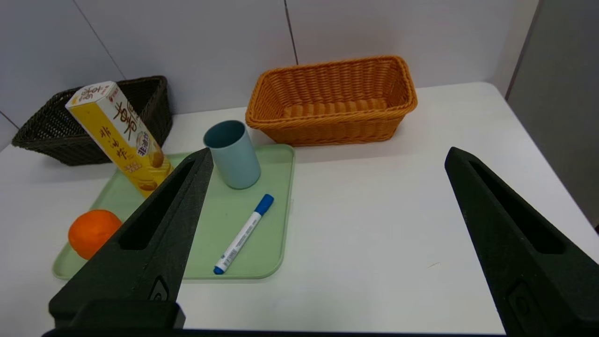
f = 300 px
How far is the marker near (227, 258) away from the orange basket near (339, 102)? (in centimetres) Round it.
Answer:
That's roughly 40 cm.
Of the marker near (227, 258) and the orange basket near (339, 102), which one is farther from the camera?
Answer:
It would be the orange basket.
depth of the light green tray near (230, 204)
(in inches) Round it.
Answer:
Close to 20 in.
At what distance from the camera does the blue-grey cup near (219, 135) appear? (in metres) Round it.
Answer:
About 0.50 m from the camera.
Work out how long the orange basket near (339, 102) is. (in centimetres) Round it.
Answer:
It measures roughly 28 cm.
